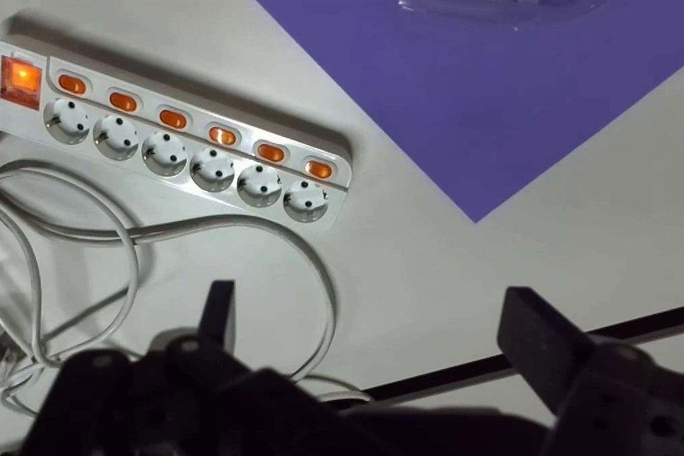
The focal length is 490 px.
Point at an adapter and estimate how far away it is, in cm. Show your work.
Location: (144, 124)
Opposite edges: (145, 175), (175, 87)
Span in pixels = √((175 − 145)² + (175 − 87)²) = 93 px
True span ≈ 7.8 cm
Distance = focal length × true span ÷ span in pixels = 490 × 7.8 ÷ 93 = 41.1 cm
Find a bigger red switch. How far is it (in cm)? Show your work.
Location: (21, 82)
Opposite edges: (18, 104), (22, 61)
Span in pixels = √((22 − 18)² + (104 − 61)²) = 43 px
True span ≈ 3.4 cm
Distance = focal length × true span ÷ span in pixels = 490 × 3.4 ÷ 43 = 38.7 cm
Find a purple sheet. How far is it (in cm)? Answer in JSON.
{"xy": [451, 134], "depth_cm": 43.2}
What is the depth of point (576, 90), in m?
0.408
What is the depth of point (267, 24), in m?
0.401
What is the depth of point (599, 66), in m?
0.397
